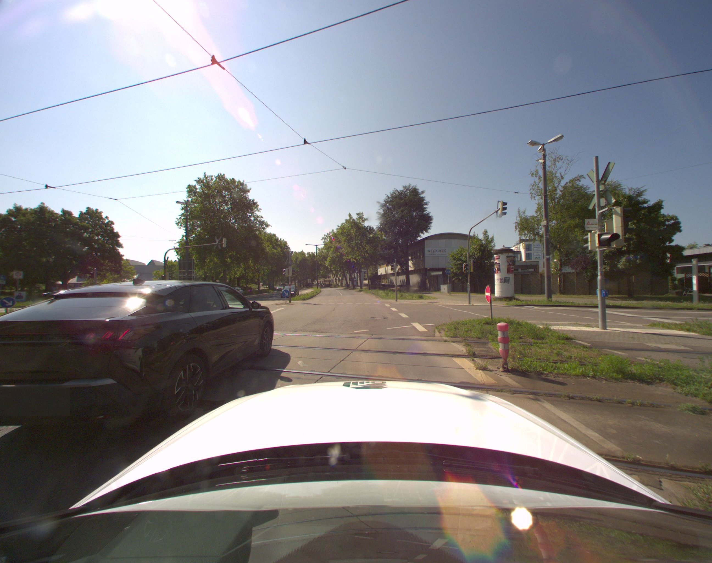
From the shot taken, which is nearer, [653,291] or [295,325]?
[295,325]

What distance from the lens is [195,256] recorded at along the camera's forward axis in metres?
39.1

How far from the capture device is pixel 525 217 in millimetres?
24637

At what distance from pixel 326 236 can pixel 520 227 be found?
4925 cm

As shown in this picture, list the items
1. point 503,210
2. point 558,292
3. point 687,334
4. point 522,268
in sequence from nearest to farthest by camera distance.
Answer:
point 687,334 < point 503,210 < point 558,292 < point 522,268

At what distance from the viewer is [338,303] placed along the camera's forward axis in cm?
1966

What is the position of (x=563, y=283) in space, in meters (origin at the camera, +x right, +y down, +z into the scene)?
(20.98, 0.40, 27.58)

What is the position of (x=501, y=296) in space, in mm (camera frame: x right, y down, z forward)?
(11484, 1319, 21737)

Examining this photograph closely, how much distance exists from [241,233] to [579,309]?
37.3 metres

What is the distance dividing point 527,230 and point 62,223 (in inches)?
2153

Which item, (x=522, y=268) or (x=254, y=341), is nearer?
(x=254, y=341)

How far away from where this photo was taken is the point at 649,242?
19317 mm

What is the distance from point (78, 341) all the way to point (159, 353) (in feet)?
2.21

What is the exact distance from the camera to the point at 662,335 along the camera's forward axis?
6953 mm

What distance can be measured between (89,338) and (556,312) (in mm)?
15235

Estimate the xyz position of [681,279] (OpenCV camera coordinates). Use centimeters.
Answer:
(2948, 0, 2448)

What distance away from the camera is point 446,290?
33247mm

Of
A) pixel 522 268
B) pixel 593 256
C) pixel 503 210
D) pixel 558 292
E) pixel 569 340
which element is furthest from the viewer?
pixel 522 268

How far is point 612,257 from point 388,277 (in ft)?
181

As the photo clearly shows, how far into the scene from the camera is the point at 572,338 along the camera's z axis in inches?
269

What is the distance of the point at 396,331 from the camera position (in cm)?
826

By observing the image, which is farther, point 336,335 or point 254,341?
point 336,335

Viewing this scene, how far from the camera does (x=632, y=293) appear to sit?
2414 centimetres
